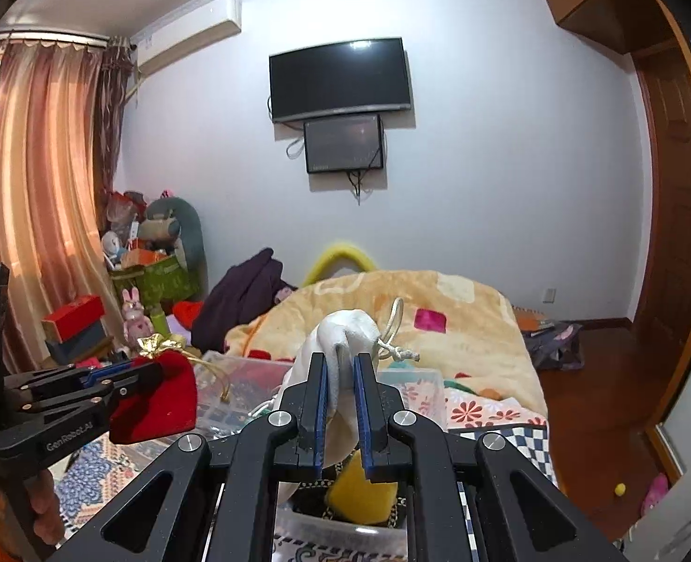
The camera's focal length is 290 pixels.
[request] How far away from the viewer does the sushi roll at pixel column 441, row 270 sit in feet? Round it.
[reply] Not in frame.
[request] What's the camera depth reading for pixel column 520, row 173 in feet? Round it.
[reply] 4 feet.
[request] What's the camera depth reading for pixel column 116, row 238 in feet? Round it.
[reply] 5 feet.
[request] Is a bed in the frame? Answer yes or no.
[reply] Yes.
